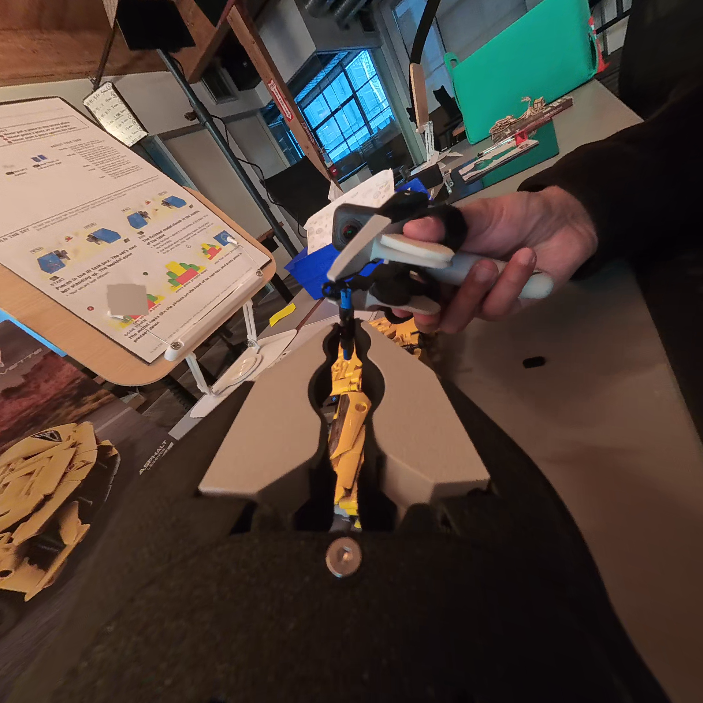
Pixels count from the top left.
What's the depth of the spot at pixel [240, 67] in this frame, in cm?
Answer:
464.3 centimeters.
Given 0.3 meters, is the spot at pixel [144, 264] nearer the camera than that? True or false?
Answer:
False.
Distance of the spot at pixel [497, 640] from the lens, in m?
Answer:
0.041 meters.
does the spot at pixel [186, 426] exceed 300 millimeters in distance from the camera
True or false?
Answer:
True.
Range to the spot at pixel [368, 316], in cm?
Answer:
47.7 centimeters.
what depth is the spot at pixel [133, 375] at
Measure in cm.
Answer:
38.2 centimeters.
